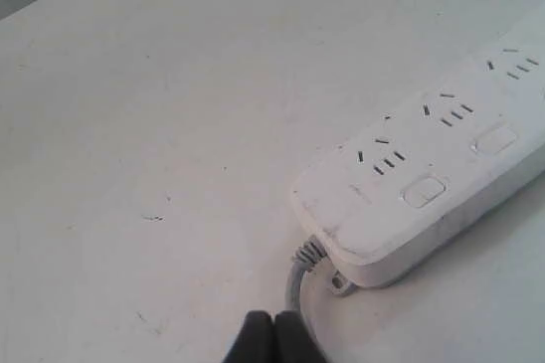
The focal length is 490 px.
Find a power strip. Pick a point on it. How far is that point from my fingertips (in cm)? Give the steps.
Where the fingertips would meet: pixel (273, 347), depth ≈ 12.0 cm
Power strip: pixel (447, 149), depth ≈ 22.4 cm
Forward = object depth - fingertip depth = 22.4 - 12.0 = 10.4 cm
Right of the fingertips ≈ 8.0 cm
Down from the fingertips ≈ -6.2 cm
Straight-line distance = √(forward² + right² + down²) = √(10.4² + 8.0² + (-6.2)²) = 14.5 cm
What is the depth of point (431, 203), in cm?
21.1
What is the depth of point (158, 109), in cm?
38.1
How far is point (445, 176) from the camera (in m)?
0.216
